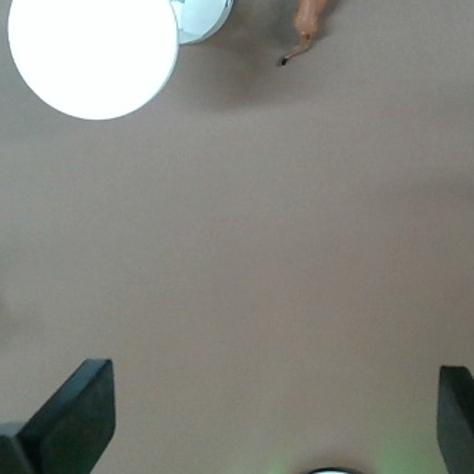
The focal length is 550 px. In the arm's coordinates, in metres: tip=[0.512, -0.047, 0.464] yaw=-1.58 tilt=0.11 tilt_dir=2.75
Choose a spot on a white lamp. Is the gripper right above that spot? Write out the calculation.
White lamp: at (100, 16)
Going straight down, the gripper lands at: (320, 166)
Offset right in the picture ≈ -0.142 m
Offset up in the picture ≈ 0.141 m
Picture right, in the arm's axes = (cos(yaw), sin(yaw)) = (cos(-1.58), sin(-1.58)) = (-0.009, -1.000)
Picture up, in the arm's axes = (-sin(yaw), cos(yaw)) = (1.000, -0.009)
Move = offset right * picture right + offset up * picture up = -0.142 * (-0.009, -1.000) + 0.141 * (1.000, -0.009) = (0.142, 0.141) m
Goal = tip + move = (0.512, -0.047) + (0.142, 0.141) = (0.654, 0.094) m
Length of the move = sqrt(0.142^2 + 0.141^2) = 0.200 m
Lined up (within 0.02 m)? 0.200 >= 0.02, so no
